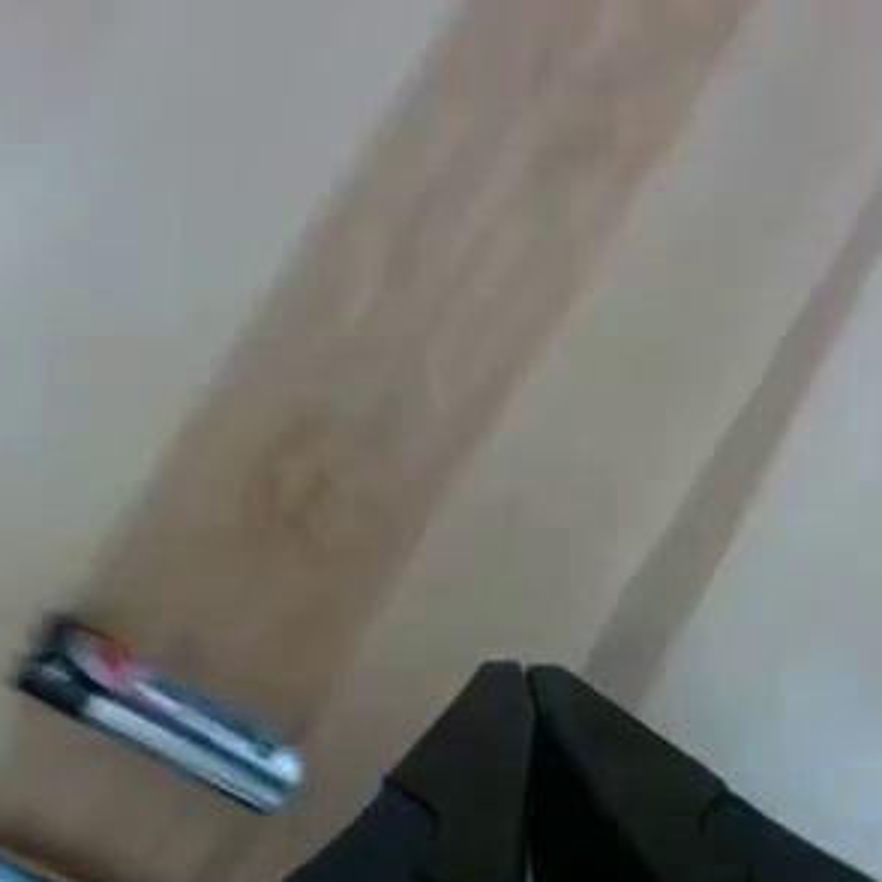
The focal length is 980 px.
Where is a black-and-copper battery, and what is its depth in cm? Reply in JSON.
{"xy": [82, 673], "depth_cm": 15.8}
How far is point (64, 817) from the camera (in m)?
0.17
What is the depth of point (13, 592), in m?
0.16
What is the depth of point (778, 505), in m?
0.20
